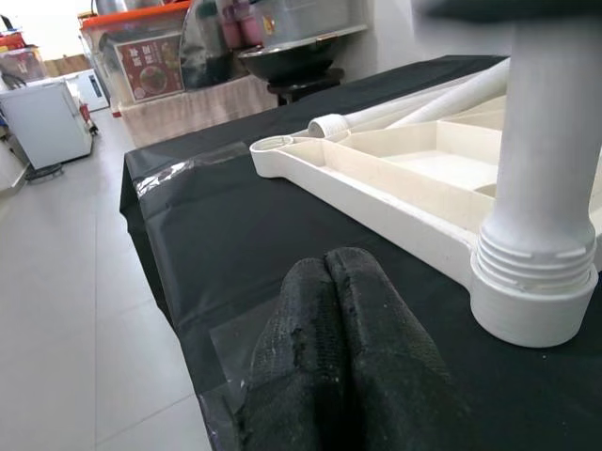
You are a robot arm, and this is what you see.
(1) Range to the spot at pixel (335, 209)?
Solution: 0.343 meters
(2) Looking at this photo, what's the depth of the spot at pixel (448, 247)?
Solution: 0.227 meters
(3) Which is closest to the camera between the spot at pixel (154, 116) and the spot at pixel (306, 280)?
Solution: the spot at pixel (306, 280)
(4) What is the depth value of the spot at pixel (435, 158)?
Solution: 0.395 meters
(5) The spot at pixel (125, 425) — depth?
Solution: 0.878 meters
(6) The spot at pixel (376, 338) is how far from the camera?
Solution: 0.065 meters
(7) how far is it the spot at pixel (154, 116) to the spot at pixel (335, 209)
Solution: 0.948 meters
